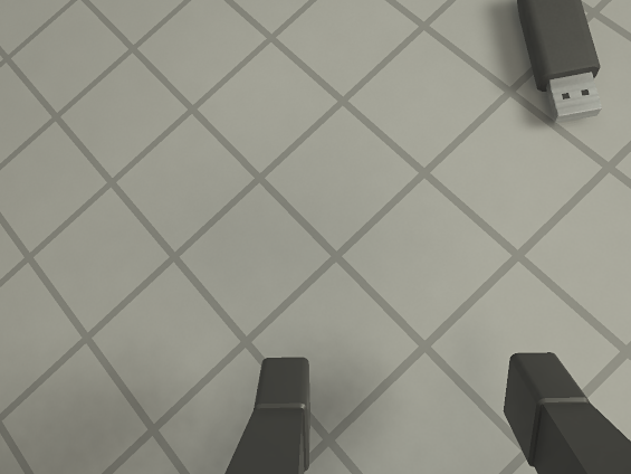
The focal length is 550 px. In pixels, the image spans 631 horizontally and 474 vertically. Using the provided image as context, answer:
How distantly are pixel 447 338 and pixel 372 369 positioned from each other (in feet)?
0.073

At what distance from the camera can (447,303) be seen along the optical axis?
0.504 ft

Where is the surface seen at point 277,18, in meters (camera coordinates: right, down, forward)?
(-0.013, -0.076, 0.194)

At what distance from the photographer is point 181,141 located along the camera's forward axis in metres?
0.187

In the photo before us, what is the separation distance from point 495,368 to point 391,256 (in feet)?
0.137

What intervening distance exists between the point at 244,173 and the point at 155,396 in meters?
0.073

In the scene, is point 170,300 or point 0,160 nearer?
point 170,300

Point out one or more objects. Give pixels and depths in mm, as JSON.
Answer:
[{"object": "plug", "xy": [560, 47], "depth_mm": 158}]

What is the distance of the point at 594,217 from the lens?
0.499 feet

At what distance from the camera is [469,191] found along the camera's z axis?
0.162 m

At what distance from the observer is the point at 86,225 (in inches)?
7.28

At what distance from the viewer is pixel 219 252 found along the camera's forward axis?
0.565ft

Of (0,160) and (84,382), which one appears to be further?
(0,160)

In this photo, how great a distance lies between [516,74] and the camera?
0.169 m

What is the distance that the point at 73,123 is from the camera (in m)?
0.198

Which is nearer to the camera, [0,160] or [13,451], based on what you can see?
[13,451]

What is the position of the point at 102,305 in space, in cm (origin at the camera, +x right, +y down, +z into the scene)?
(-6.7, 2.2, 17.5)

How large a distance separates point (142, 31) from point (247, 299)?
0.357 feet
